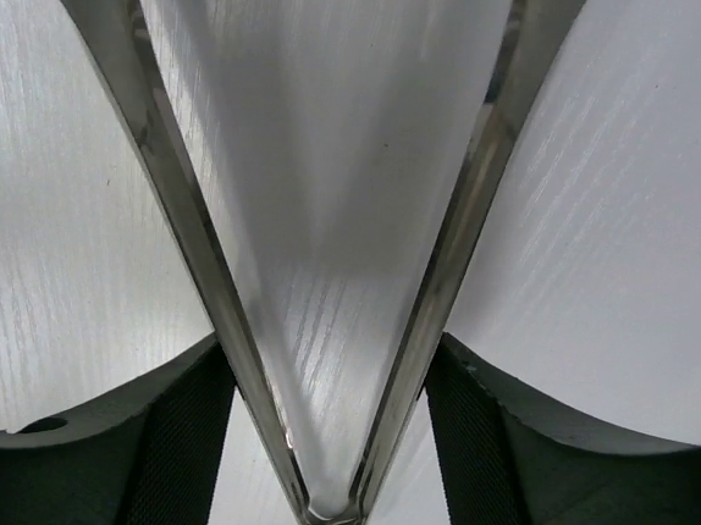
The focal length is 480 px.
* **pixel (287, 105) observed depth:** 11.0 cm
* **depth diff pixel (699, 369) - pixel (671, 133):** 4.6 cm
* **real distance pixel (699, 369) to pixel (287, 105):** 15.9 cm
